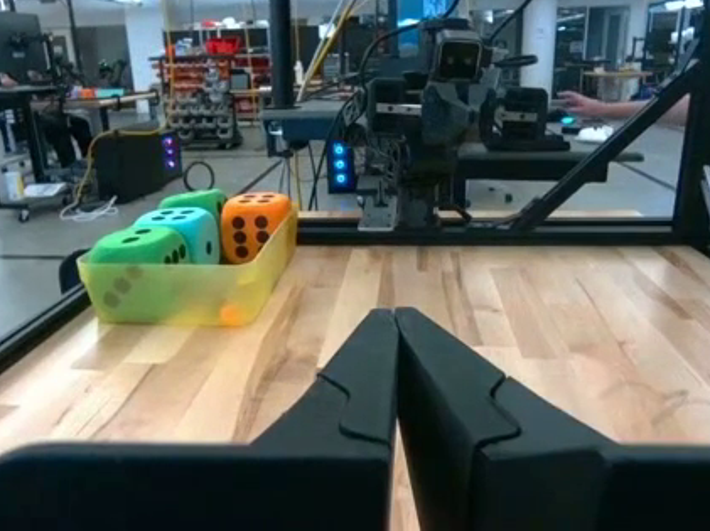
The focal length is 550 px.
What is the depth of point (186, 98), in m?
5.231
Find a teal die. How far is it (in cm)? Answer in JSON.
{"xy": [189, 219], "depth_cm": 62.1}
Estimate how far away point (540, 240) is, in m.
0.738
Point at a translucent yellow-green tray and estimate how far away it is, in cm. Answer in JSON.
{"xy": [144, 294], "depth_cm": 53.9}
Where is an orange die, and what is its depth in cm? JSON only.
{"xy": [257, 211], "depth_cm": 69.1}
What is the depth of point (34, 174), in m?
4.441
